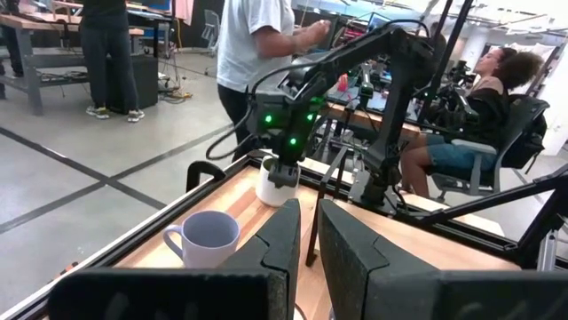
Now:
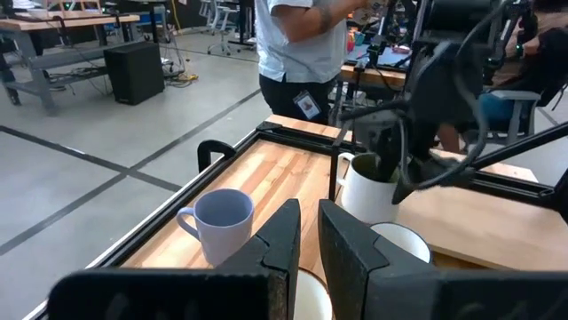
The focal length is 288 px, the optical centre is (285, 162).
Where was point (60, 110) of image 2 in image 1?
[47, 110]
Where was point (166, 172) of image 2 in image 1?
[148, 186]
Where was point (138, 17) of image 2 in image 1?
[142, 31]
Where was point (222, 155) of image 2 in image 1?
[211, 177]
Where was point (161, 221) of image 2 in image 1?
[144, 236]
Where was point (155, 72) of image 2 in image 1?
[151, 85]
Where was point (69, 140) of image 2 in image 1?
[51, 142]
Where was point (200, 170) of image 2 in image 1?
[187, 189]
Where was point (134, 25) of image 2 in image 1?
[137, 38]
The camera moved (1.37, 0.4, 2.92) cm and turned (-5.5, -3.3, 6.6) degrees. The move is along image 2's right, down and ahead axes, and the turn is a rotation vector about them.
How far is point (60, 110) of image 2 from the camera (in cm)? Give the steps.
In image 1: (47, 110)
Lens distortion: small
Without the rotation = (47, 110) rotated by (5.5, 3.3, -6.6) degrees = (64, 110)
Disparity in x = 64 - 60 = 4 px, too small to triangulate
Estimated depth ≈ 294.7 cm
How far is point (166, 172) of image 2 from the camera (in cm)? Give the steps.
In image 1: (148, 186)
Lens distortion: small
Without the rotation = (148, 186) rotated by (5.5, 3.3, -6.6) degrees = (170, 172)
Disparity in x = 170 - 166 = 4 px, too small to triangulate
Estimated depth ≈ 217.2 cm
